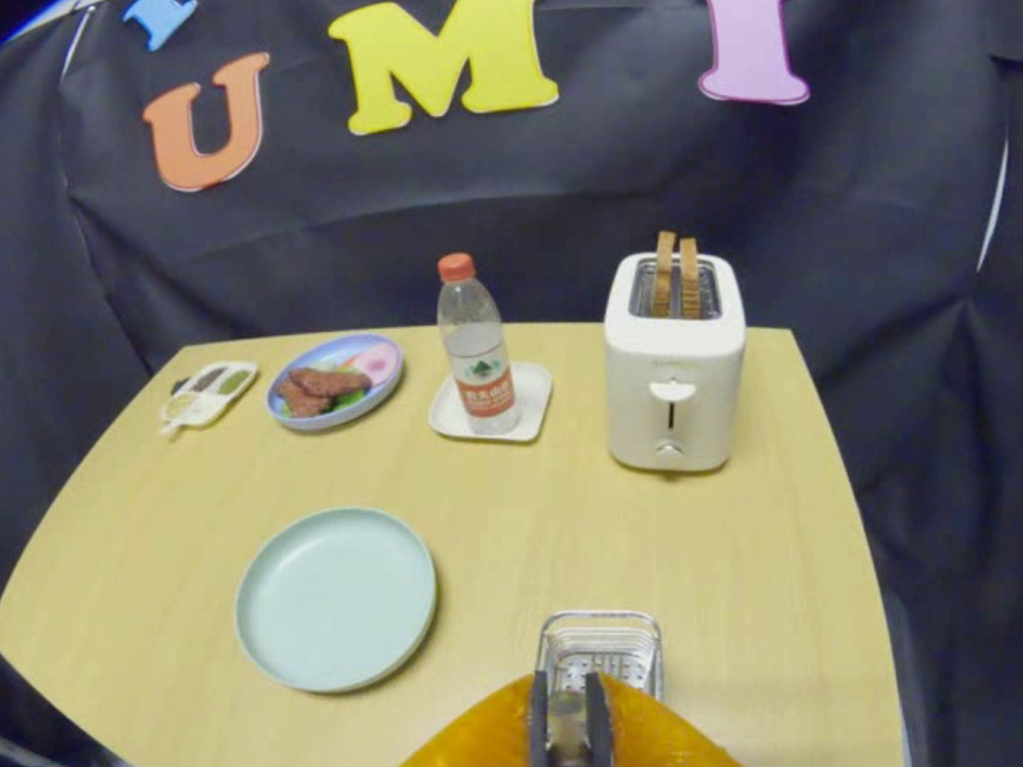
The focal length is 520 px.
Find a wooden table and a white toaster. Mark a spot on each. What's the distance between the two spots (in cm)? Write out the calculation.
Wooden table: pixel (566, 524), depth ≈ 48.6 cm
White toaster: pixel (674, 366), depth ≈ 41.5 cm
Gap in the image plane ≈ 18.2 cm
Depth gap = 48.6 - 41.5 = 7.1 cm
Distance = √(gap in the image plane² + depth gap²) = √(18.2² + 7.1²) = 19.5 cm
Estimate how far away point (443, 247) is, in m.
0.812
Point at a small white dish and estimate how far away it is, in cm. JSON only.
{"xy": [210, 395], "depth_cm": 68.5}
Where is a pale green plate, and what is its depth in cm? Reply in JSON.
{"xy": [337, 598], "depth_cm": 42.4}
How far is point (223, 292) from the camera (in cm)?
86.4
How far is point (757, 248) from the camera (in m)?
0.751
